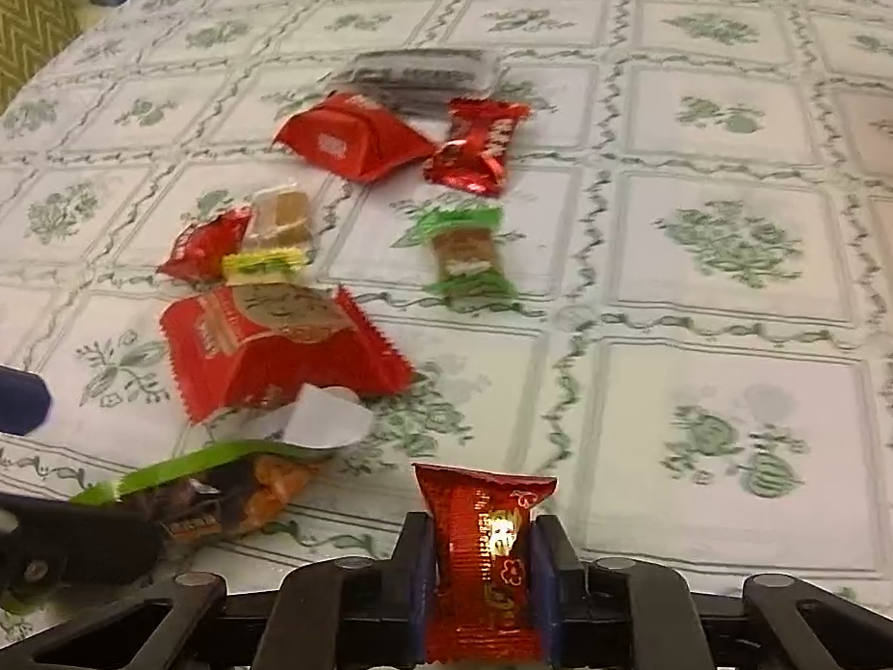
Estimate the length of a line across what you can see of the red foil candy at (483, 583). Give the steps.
Actual size: about 3.8 cm
Edges: (483, 663), (484, 471)
Size in the image = sqrt((484 - 483)^2 + (663 - 471)^2) = 192 px
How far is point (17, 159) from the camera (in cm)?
34.8
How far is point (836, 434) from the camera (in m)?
0.186
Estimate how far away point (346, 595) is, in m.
0.091
